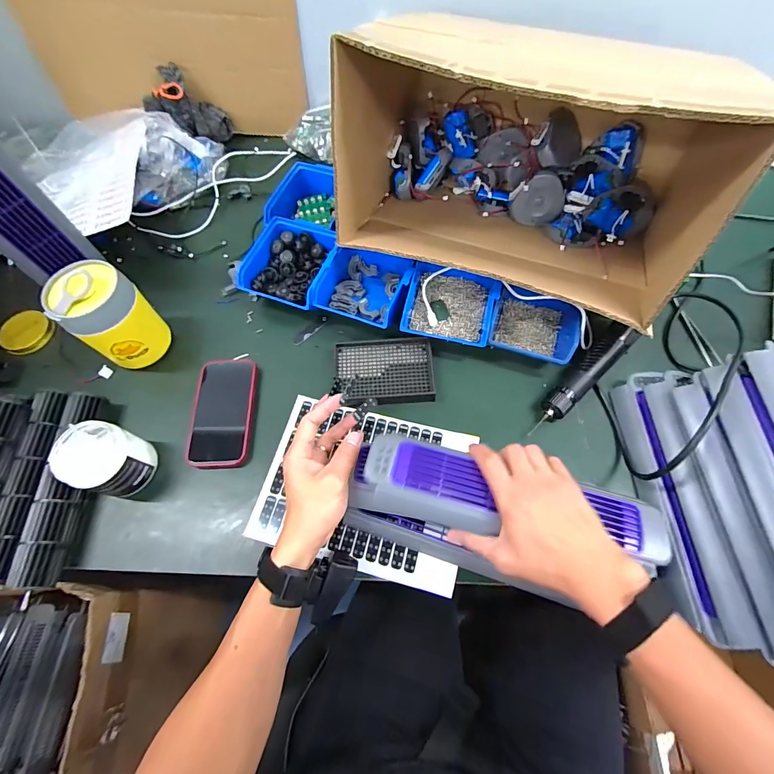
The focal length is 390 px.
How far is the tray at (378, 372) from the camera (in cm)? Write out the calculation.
Edge pixels: (334, 376), (433, 369)
Actual span ≈ 13.6 cm
Span in the image = sqrt((433 - 334)^2 + (376 - 369)^2) = 99 px
Depth = focal length * actual span / span in the image = 390 * 13.6 / 99 = 53.6 cm
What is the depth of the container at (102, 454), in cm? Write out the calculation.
Edge pixels: (51, 448), (156, 470)
Actual span ≈ 12.9 cm
Span in the image = sqrt((156 - 51)^2 + (470 - 448)^2) = 107 px
Depth = focal length * actual span / span in the image = 390 * 12.9 / 107 = 47.0 cm
